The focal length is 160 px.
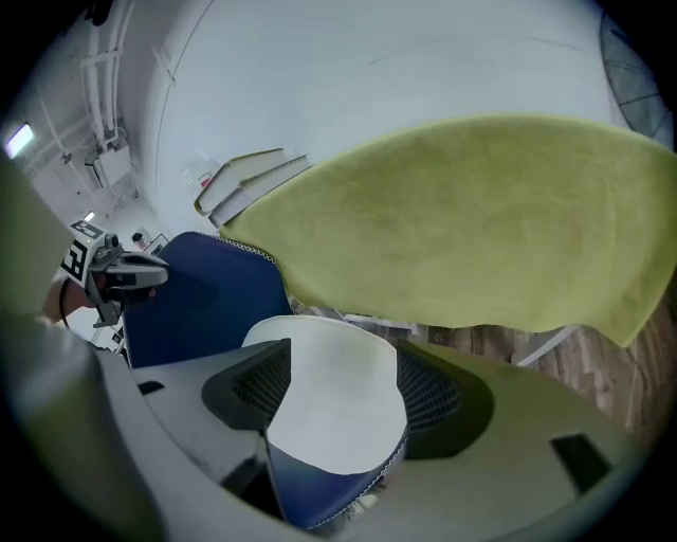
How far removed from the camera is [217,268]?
308 mm

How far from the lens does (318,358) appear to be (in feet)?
1.036

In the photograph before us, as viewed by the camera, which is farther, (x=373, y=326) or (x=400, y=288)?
(x=373, y=326)

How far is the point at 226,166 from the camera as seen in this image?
0.683ft

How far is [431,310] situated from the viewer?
255 mm

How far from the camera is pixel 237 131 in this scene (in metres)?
0.761

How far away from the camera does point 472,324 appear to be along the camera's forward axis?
0.779 ft

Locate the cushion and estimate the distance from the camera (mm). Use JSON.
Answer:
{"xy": [332, 398], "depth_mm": 249}

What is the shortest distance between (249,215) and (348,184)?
0.203 meters

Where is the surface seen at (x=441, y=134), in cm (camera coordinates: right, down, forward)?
(7.8, -10.2, 9.0)

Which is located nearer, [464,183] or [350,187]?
[464,183]

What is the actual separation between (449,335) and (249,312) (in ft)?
2.614

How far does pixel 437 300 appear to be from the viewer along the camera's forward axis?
0.229 meters

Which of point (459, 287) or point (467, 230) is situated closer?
point (467, 230)

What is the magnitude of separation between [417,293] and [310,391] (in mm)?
275

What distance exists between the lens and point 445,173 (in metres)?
0.110

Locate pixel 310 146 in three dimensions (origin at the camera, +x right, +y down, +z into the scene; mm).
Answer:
(-168, -651, 739)

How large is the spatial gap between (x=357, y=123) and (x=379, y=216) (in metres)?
0.729
